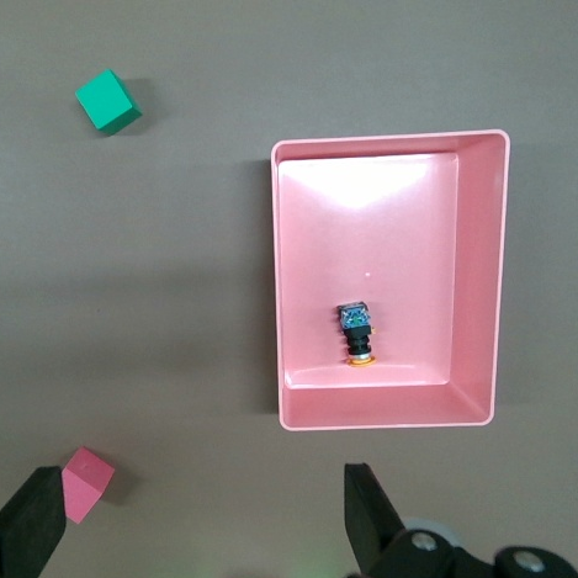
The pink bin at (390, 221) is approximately 0.255 metres in width.
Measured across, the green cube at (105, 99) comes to 0.050 metres.
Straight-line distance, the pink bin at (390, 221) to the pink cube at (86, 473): 0.516 metres.
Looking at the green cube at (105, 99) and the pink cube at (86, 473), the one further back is the pink cube.
